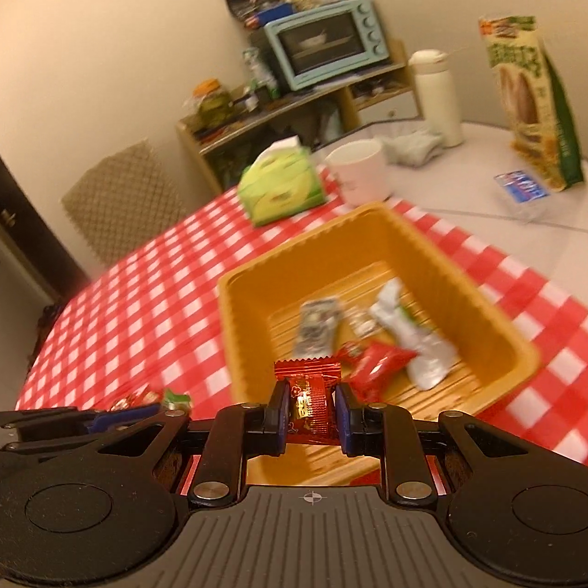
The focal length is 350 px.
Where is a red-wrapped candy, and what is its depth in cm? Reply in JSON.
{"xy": [311, 379], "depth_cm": 13.9}
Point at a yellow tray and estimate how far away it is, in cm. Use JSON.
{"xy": [347, 258], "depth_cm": 40.6}
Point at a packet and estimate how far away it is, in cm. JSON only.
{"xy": [532, 93], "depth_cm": 32.9}
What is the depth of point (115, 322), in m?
0.56
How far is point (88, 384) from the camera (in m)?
0.47
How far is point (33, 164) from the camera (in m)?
1.03
